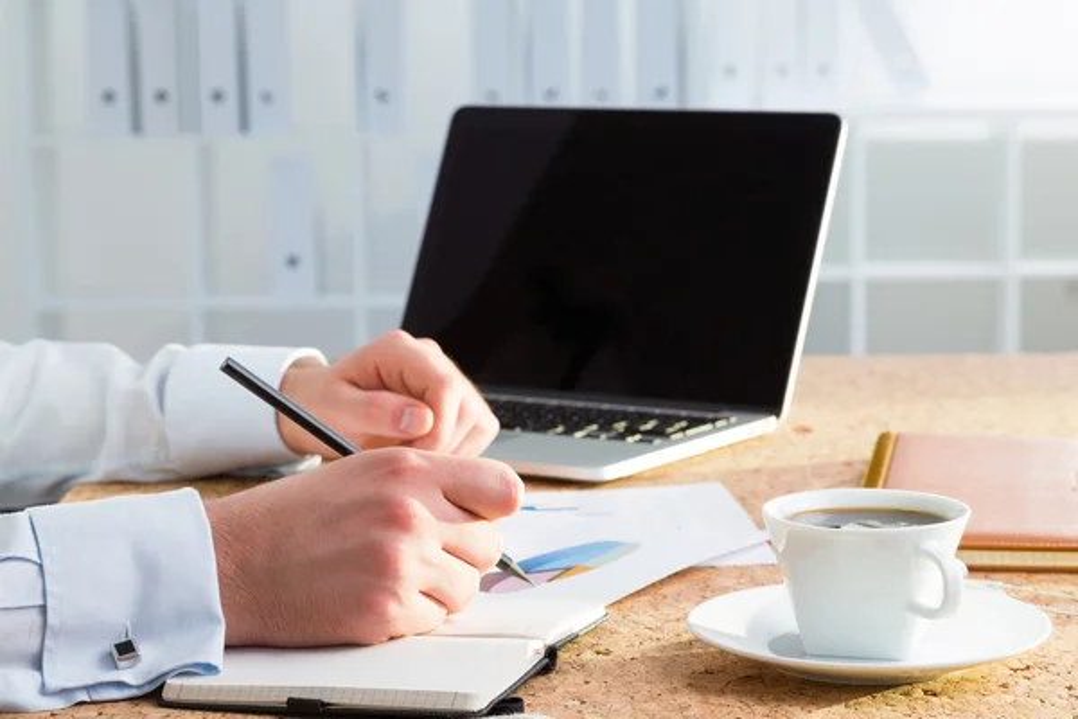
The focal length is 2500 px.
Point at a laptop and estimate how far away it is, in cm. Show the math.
Position in the image: (626, 275)
Endpoints: (406, 329), (827, 214)
Span in pixels = √((827 − 406)² + (329 − 214)²) = 436 px
True span ≈ 27.2 cm
Distance = focal length × true span / span in pixels = 2500 × 27.2 / 436 = 156.0 cm
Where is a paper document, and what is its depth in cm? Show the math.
Position in the image: (617, 541)
Endpoints: (484, 577), (746, 516)
Span in pixels = √((746 − 484)² + (577 − 516)²) = 269 px
True span ≈ 13.0 cm
Distance = focal length × true span / span in pixels = 2500 × 13.0 / 269 = 120.8 cm
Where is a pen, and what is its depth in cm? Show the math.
Position in the image: (322, 434)
Endpoints: (225, 362), (534, 585)
Span in pixels = √((534 − 225)² + (585 − 362)²) = 381 px
True span ≈ 17.7 cm
Distance = focal length × true span / span in pixels = 2500 × 17.7 / 381 = 116.1 cm
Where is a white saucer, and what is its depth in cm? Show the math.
Position in the image: (929, 660)
Endpoints: (689, 628), (1044, 639)
Span in pixels = √((1044 − 689)² + (639 − 628)²) = 355 px
True span ≈ 14.3 cm
Distance = focal length × true span / span in pixels = 2500 × 14.3 / 355 = 100.7 cm
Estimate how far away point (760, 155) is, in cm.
154.1
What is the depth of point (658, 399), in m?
1.527
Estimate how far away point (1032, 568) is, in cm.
113.0
